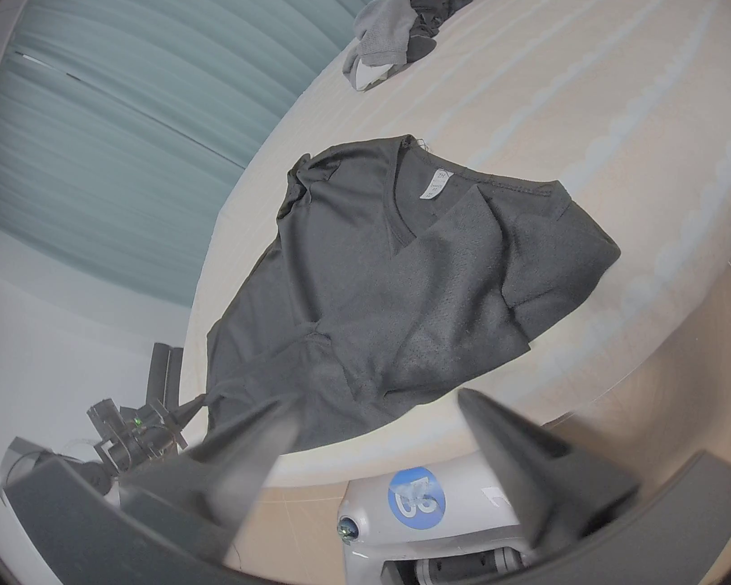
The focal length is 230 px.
Input: How much more remote from the camera is the surface at 288,157 than the surface at 384,140? Measure in centimeters.
Output: The surface at 288,157 sits 30.4 centimetres further back.
Input: Does the gap between the lens and the surface at 242,285 exceed 80 centimetres?
Output: nope
Input: Identify the one closer to the camera: the surface at 391,102 or the surface at 321,312.
Output: Pretty sure it's the surface at 321,312.
Input: Estimate the real-world distance between the surface at 384,140 and the surface at 321,312. Measure in centimeters.
Output: That's roughly 21.0 centimetres.
